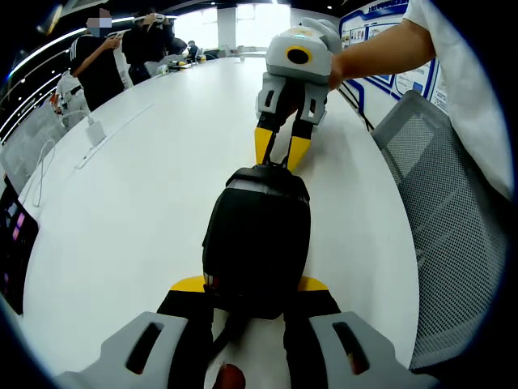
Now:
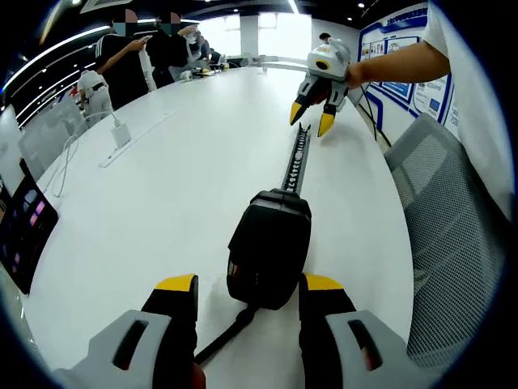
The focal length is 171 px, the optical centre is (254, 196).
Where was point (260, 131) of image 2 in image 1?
[238, 117]
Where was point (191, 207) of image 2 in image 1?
[167, 201]
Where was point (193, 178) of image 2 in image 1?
[168, 170]
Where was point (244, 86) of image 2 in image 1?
[222, 77]
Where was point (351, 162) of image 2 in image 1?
[338, 143]
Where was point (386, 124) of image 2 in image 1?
[368, 108]
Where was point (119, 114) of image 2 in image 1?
[94, 114]
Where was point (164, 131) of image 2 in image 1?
[139, 126]
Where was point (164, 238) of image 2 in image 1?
[140, 239]
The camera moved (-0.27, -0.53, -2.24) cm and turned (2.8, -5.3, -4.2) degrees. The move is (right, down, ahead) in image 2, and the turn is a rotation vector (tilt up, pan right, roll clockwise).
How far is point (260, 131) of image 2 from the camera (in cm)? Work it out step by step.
In image 1: (238, 117)
Lens distortion: too large to triangulate
Estimated depth ~ 33.6 cm
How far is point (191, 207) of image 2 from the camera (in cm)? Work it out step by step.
In image 1: (167, 201)
Lens distortion: too large to triangulate
Estimated depth ~ 20.5 cm
